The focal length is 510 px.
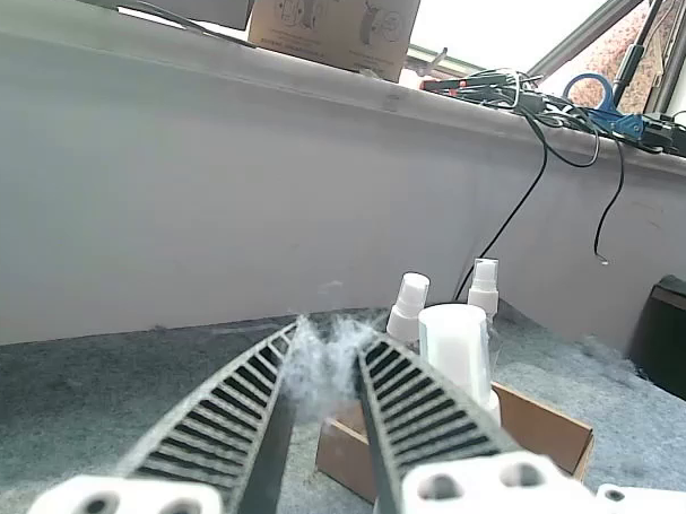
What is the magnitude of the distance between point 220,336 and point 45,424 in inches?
7.81

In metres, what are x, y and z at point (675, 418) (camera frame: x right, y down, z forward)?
(0.379, 0.185, 0.589)

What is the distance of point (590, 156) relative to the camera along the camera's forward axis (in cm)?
79.2

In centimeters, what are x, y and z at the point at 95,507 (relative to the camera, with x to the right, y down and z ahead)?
(-3.6, 3.7, 7.4)

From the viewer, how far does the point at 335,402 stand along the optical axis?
11.7cm

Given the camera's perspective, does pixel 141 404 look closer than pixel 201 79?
Yes

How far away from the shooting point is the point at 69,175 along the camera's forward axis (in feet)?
1.32

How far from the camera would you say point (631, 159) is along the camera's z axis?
0.86m

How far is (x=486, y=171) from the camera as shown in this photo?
2.272 ft

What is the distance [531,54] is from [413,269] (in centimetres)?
85.7

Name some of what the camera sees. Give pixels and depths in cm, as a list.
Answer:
- ledge [200,46]: 41.1 cm
- printed brown carton [336,24]: 52.4 cm

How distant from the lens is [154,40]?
0.39 metres

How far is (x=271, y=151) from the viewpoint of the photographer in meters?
0.50

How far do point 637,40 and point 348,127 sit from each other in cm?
83.2

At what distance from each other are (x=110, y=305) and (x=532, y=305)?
0.67 m

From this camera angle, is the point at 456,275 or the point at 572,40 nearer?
the point at 456,275

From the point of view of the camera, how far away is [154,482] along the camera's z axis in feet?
0.25

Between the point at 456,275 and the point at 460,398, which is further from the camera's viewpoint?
the point at 456,275
